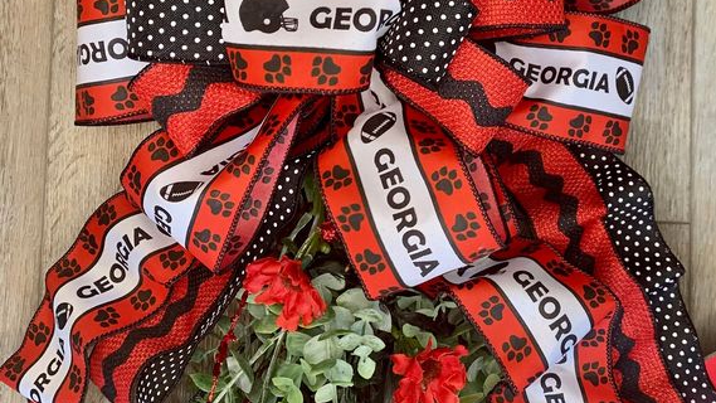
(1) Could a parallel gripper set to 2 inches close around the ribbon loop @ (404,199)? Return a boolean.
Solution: false
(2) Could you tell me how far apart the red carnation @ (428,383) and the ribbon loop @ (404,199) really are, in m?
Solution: 0.083 meters
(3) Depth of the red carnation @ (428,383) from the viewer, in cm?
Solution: 71.3 centimeters
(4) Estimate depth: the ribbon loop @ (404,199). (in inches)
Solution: 28.3 inches
